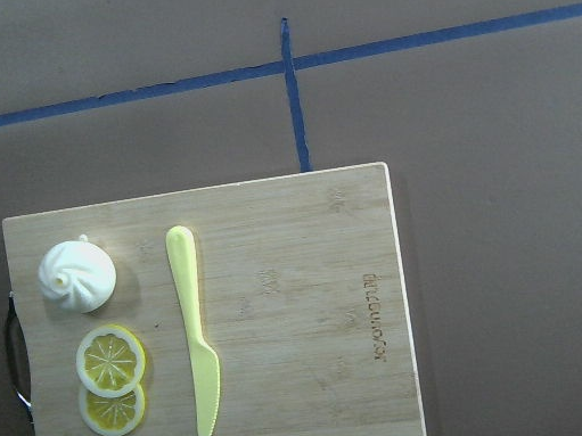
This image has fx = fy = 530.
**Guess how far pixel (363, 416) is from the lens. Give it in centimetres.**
It's 42.0 cm away.

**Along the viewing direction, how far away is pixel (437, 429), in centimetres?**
Its depth is about 42.2 cm.

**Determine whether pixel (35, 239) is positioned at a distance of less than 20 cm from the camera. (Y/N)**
N.

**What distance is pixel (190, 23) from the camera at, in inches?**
Roughly 17.7 in from the viewpoint.

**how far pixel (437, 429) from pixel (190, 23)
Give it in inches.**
Around 15.4 in, point to point.

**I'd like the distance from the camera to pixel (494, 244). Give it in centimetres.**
41.2 cm or so.

